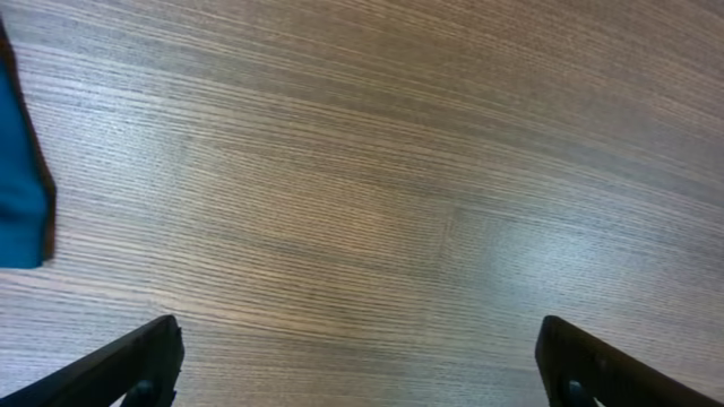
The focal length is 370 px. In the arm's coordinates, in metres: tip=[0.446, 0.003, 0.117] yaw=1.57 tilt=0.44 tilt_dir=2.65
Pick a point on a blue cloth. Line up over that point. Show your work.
Blue cloth: at (24, 196)
Going straight down, the gripper lands at: (313, 246)
Error right in the image ≈ -0.143 m
Error up in the image ≈ 0.030 m
Image right, in the arm's axes = (cos(yaw), sin(yaw)) = (cos(1.57), sin(1.57)) = (0.001, 1.000)
Image up, in the arm's axes = (-sin(yaw), cos(yaw)) = (-1.000, 0.001)
Move = error right × image right + error up × image up = -0.143 × (0.001, 1.000) + 0.030 × (-1.000, 0.001) = (-0.030, -0.143) m
Target = tip + move = (0.446, 0.003) + (-0.030, -0.143) = (0.416, -0.140) m
Length of the move = √((-0.030)² + (-0.143)²) = 0.146 m
Lined up before moving (within 0.02 m)? 0.146 ≥ 0.02, so no
